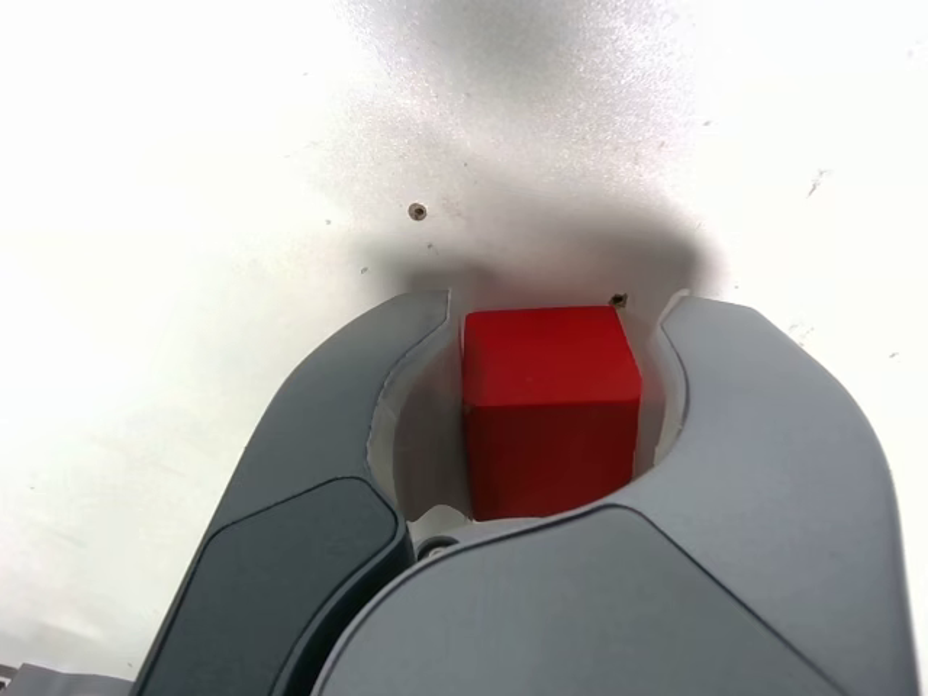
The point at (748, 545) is 3.8 in above the work surface.
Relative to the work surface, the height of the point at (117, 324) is 0.0 in.
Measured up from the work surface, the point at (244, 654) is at 4.1 in.
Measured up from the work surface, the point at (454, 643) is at 4.2 in.
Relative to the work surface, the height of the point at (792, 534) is 3.7 in.
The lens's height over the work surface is 5.3 in.
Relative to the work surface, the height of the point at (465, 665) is 4.2 in.
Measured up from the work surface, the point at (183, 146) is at 0.0 in.
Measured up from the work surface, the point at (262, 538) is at 3.6 in.
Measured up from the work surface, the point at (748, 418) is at 2.9 in.
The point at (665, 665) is 4.2 in above the work surface.
